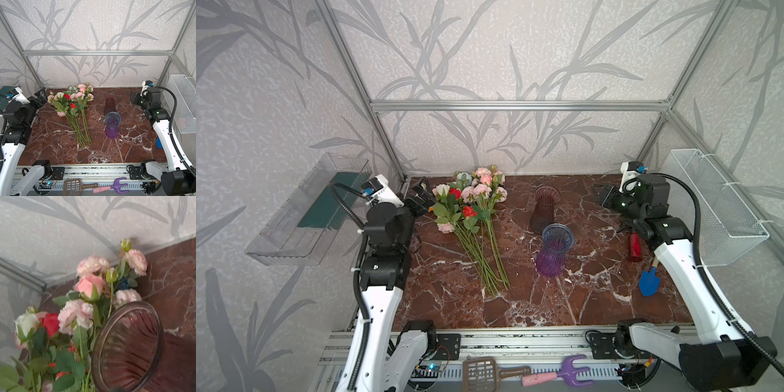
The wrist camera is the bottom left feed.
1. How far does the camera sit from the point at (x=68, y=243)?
78.2 centimeters or so.
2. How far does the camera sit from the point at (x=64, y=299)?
72.8 centimeters or so.
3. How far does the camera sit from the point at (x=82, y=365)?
52.8 centimeters or so.
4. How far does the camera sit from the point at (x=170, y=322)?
50.7 centimeters or so.
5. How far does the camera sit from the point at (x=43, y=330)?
65.4 centimeters or so.
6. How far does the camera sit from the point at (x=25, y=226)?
76.1 centimeters or so.
